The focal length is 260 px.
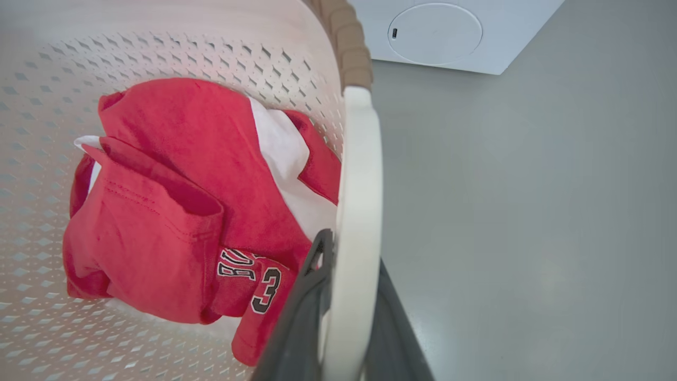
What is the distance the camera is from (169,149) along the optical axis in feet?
0.551
